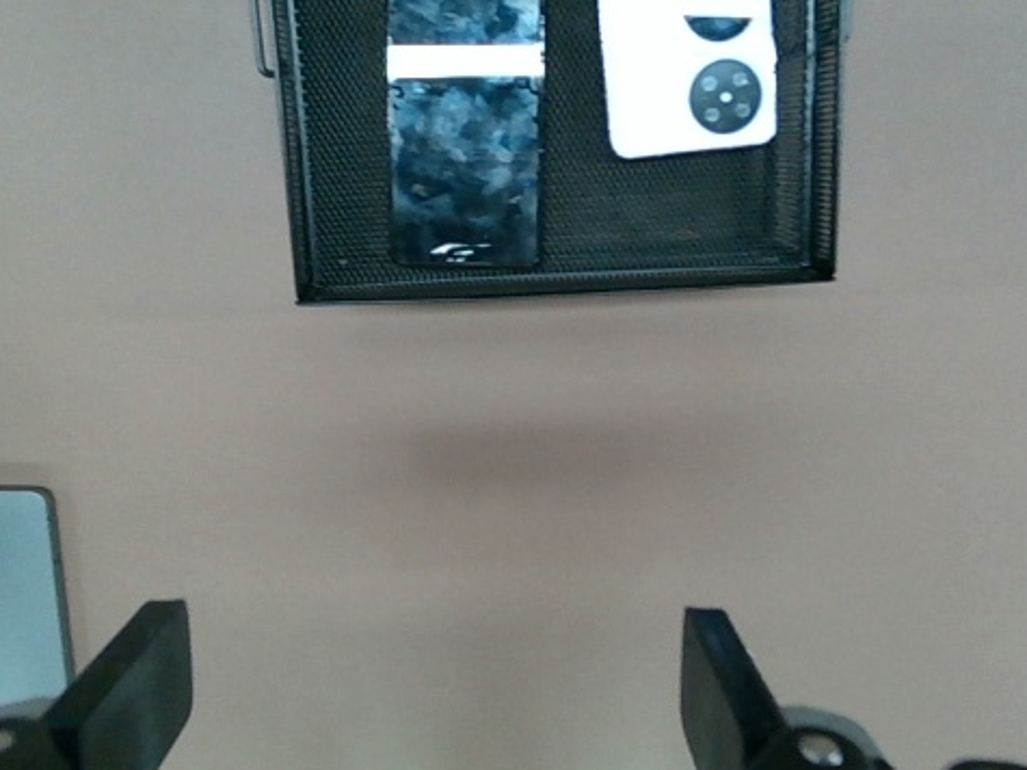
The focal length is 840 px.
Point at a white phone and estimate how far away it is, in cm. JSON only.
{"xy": [690, 55], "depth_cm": 36.9}
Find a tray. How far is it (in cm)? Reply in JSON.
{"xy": [288, 122], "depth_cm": 38.5}
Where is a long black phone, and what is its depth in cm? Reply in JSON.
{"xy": [468, 94], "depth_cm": 38.9}
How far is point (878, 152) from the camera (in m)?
0.517
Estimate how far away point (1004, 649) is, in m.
0.582
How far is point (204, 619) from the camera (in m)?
0.587
